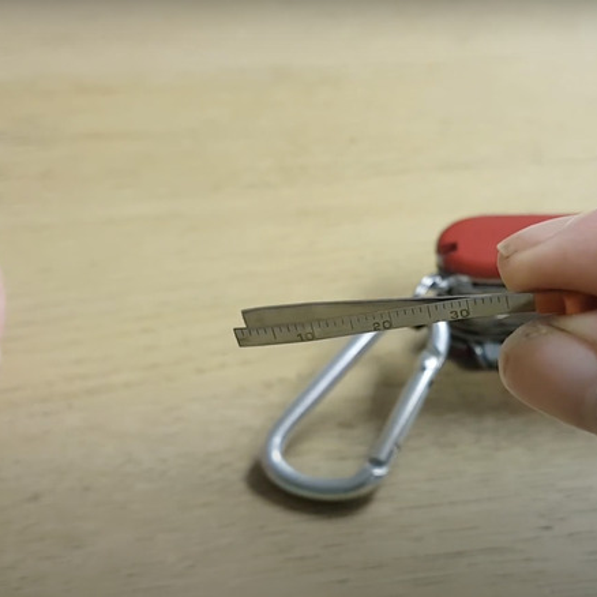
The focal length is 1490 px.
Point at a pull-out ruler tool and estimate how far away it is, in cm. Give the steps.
Position in the image: (391, 314)
Edges: (233, 330), (590, 300)
Apparent span = √((590 − 233)² + (330 − 300)²) = 358 px
Real span ≈ 4.9 cm
Depth = focal length × real span ÷ apparent span = 1490 × 4.9 ÷ 358 = 20.4 cm
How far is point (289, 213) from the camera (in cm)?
26.7
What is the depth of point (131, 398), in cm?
23.5
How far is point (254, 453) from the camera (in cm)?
22.8
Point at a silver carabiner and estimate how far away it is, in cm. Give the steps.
Position in the image: (387, 432)
Edges: (286, 490), (442, 280)
Apparent span = √((442 − 286)² + (490 − 280)²) = 262 px
Real span ≈ 4.0 cm
Depth = focal length × real span ÷ apparent span = 1490 × 4.0 ÷ 262 = 22.7 cm
